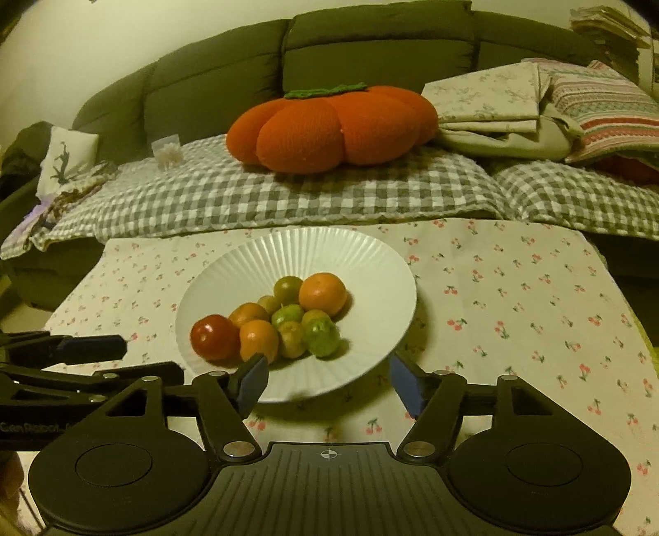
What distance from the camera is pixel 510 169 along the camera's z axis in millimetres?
455

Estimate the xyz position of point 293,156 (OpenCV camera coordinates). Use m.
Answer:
(-0.050, -0.173, 0.387)

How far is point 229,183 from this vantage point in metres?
0.45

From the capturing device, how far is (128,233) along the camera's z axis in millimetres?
480

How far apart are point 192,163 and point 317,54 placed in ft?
1.72

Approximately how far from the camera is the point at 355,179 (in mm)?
423

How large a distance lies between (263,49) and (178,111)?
368mm

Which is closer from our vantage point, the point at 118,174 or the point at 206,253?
the point at 206,253

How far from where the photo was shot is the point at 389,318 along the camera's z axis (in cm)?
23.4

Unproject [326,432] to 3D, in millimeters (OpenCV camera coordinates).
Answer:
(-3, 102, 197)

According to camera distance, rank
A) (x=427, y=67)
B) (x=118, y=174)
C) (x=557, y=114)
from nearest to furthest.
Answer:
1. (x=557, y=114)
2. (x=427, y=67)
3. (x=118, y=174)

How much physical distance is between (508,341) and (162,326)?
349mm

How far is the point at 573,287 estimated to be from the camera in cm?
25.4

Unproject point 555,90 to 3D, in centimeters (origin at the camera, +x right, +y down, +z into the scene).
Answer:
(44.9, -38.7, 39.4)

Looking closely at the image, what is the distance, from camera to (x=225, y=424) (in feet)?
0.22

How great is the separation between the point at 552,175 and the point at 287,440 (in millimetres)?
511

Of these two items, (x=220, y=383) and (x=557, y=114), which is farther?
(x=557, y=114)

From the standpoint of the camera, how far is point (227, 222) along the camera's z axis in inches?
17.07

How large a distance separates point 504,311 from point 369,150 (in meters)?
0.27

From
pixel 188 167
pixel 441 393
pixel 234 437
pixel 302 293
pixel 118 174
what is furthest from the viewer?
pixel 118 174

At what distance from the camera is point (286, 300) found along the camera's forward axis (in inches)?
11.10

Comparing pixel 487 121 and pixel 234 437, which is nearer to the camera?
pixel 234 437

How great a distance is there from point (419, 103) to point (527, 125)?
20.1 centimetres
